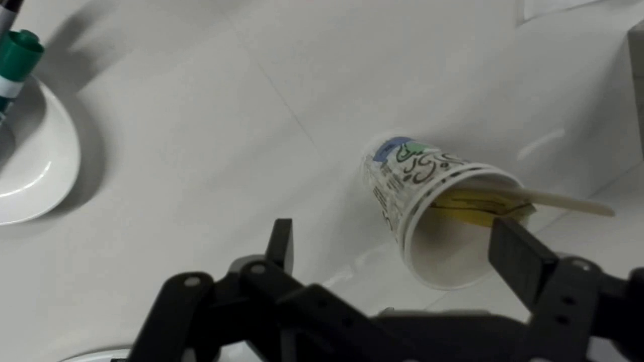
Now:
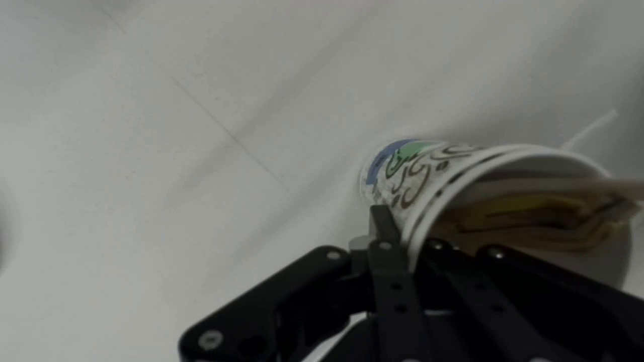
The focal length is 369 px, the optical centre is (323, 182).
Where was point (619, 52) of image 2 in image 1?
[571, 87]
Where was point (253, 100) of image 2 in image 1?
[312, 88]
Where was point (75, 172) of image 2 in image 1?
[176, 125]
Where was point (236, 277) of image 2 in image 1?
[275, 219]
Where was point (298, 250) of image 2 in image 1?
[323, 204]
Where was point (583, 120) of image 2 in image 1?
[539, 133]
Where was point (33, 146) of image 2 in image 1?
[151, 102]
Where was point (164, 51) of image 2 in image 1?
[257, 45]
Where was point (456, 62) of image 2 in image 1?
[457, 79]
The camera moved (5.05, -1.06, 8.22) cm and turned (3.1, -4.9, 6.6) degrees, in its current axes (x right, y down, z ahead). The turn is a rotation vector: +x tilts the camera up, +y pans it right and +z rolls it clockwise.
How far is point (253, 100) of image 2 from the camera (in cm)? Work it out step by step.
In image 1: (312, 88)
Lens distortion: small
Without the rotation = (312, 88) rotated by (-3.1, 4.9, -6.6) degrees = (334, 109)
Shift in x = 334 - 253 = 81 px
Pixels from centre = 334 - 323 = 11 px
Depth = (focal length · move right - pixels from centre · move ahead) / shift = (369 · 5.05 - 11 · 8.22) / 81 = (1863.45 - 90.42) / 81 = 1773.03 / 81 = 21.9 cm
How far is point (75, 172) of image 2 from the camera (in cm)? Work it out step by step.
In image 1: (176, 125)
Lens distortion: small
Without the rotation = (176, 125) rotated by (-3.1, 4.9, -6.6) degrees = (208, 161)
Shift in x = 208 - 75 = 133 px
Pixels from centre = 208 - 323 = -115 px
Depth = (focal length · move right - pixels from centre · move ahead) / shift = (369 · 5.05 - (-115) · 8.22) / 133 = (1863.45 - (-945.3)) / 133 = 2808.75 / 133 = 21.1 cm
